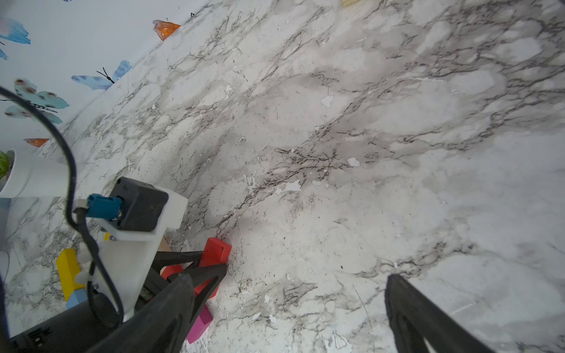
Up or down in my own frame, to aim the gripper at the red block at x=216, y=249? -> down
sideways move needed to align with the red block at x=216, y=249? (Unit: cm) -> 8.2 cm to the left
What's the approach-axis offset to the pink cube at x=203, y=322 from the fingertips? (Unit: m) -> 0.071 m
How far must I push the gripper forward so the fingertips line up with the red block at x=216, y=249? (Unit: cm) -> 11.3 cm
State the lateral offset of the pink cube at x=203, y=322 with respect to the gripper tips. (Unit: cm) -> 9.5 cm to the left
